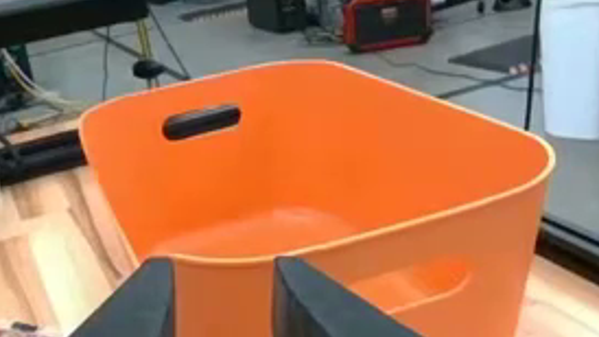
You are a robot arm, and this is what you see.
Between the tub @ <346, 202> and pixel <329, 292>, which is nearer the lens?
Pixel <329, 292>
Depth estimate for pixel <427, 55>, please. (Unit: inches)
147.2 inches
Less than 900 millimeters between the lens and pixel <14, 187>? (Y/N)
Y
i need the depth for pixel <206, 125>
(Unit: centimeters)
50.6 centimeters
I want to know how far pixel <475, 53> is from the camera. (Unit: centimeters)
368.0 centimeters
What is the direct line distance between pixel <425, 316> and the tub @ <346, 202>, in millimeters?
211 millimeters
